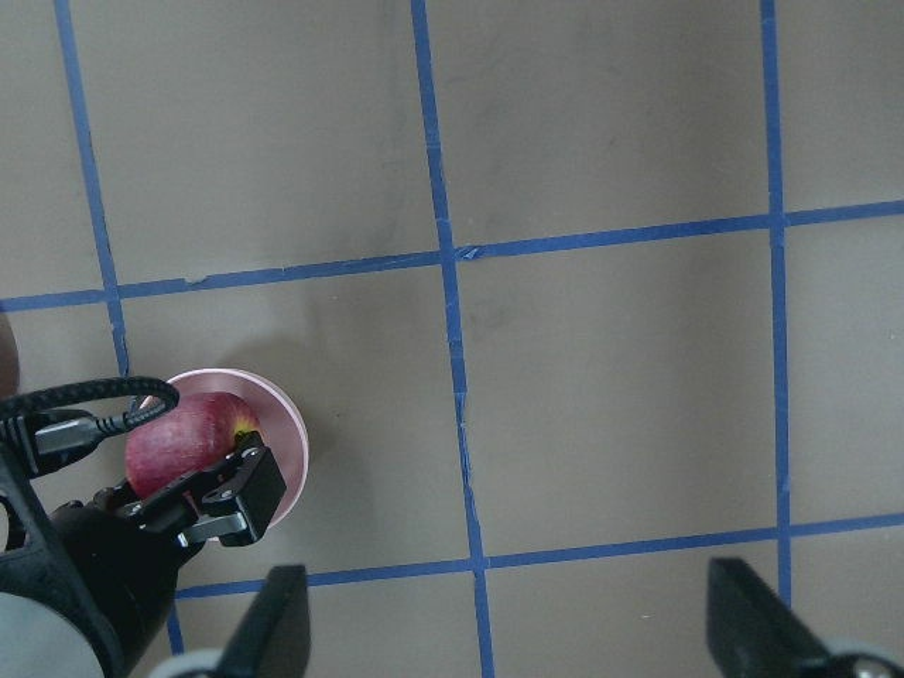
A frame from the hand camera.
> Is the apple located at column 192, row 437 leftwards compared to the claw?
Yes
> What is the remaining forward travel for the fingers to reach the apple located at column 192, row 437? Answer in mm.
219 millimetres
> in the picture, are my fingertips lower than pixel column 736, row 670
No
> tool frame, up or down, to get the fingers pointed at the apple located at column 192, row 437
Down
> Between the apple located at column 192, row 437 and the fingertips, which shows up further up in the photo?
The apple located at column 192, row 437
